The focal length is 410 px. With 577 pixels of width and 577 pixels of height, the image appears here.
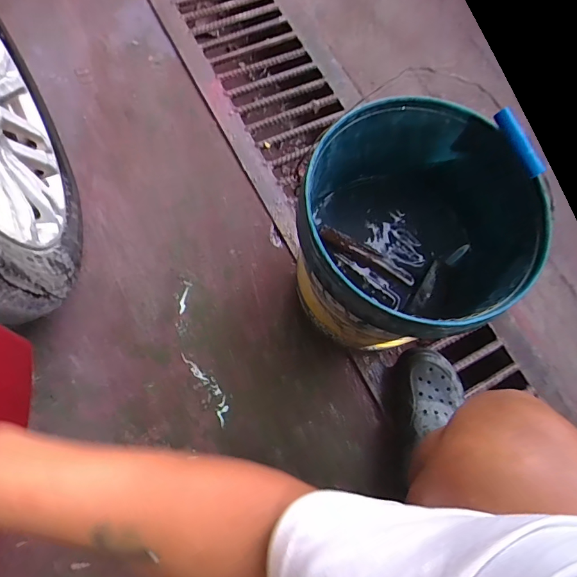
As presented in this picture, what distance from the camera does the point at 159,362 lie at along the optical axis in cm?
76.5

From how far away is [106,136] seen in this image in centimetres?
90.0

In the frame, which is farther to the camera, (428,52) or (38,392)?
(428,52)

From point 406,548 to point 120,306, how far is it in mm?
678

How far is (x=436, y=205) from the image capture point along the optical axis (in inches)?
30.57

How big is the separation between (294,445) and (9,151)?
2.146 ft

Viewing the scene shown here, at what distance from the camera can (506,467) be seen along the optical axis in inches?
10.71

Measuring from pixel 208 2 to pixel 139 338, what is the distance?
0.91 meters

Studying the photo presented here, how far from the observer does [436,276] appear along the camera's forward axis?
67.1 cm

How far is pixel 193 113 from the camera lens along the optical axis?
92.4 centimetres

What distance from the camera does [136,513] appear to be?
291mm

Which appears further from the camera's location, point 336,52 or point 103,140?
point 336,52

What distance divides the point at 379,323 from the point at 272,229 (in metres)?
0.41

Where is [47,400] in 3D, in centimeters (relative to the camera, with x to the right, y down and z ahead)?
(-42.4, 19.7, 72.8)

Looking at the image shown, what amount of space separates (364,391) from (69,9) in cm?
113.1

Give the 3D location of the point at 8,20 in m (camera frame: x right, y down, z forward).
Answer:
(-0.662, -0.633, 0.981)

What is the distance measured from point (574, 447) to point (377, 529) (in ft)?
0.47

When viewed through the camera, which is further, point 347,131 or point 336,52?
point 336,52

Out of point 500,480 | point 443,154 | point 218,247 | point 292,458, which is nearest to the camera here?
point 500,480

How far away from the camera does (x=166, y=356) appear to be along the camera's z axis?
2.518ft

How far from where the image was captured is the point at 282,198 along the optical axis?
0.85 m

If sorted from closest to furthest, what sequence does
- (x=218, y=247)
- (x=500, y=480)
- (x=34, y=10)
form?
(x=500, y=480)
(x=218, y=247)
(x=34, y=10)

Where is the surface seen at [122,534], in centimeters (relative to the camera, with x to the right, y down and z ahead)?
(-11.6, 17.2, 29.0)
